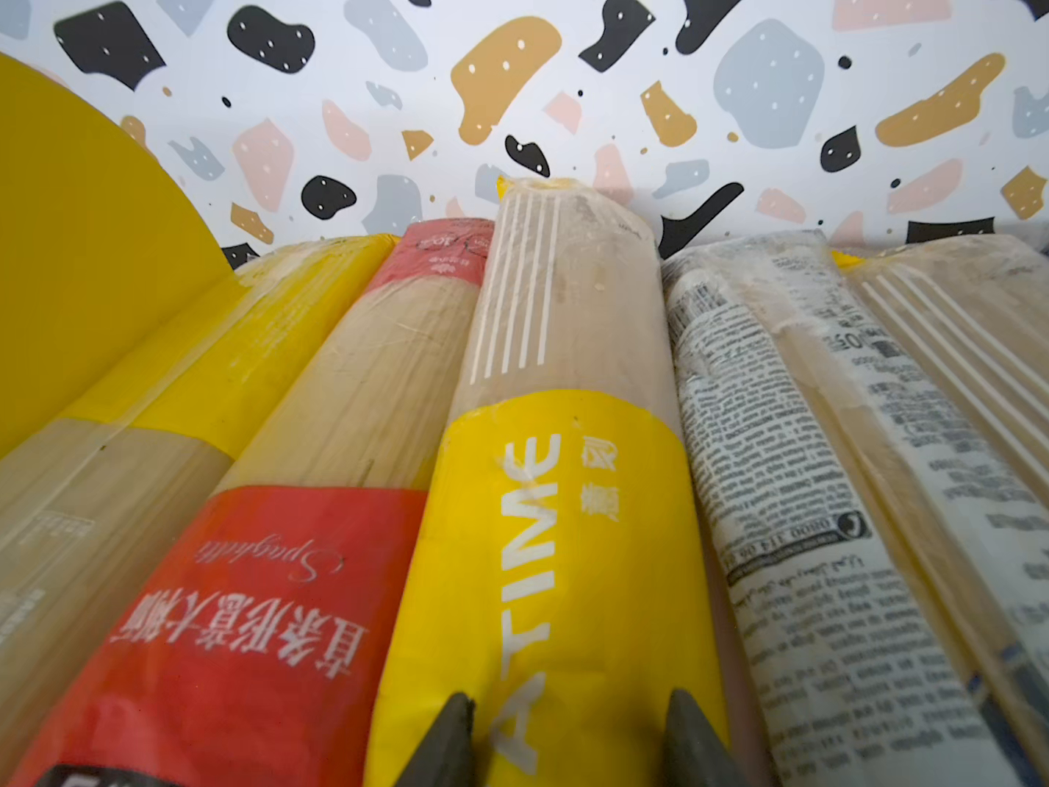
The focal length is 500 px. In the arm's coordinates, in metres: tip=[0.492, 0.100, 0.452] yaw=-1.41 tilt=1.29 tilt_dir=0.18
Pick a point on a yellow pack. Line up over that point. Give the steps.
Yellow pack: at (546, 549)
Where the gripper would land: (564, 719)
Error right in the image ~ -0.002 m
Error up in the image ~ 0.023 m
Image right, in the arm's axes = (cos(yaw), sin(yaw)) = (cos(-1.41), sin(-1.41)) = (0.160, -0.987)
Image up, in the arm's axes = (-sin(yaw), cos(yaw)) = (0.987, 0.160)
Move = error right * image right + error up * image up = -0.002 * (0.160, -0.987) + 0.023 * (0.987, 0.160) = (0.022, 0.006) m
Goal = tip + move = (0.492, 0.100) + (0.022, 0.006) = (0.514, 0.106) m
Length of the move = sqrt(0.022**2 + 0.006**2) = 0.023 m
Lined up already (within 0.02 m)? 0.023 >= 0.02, so no
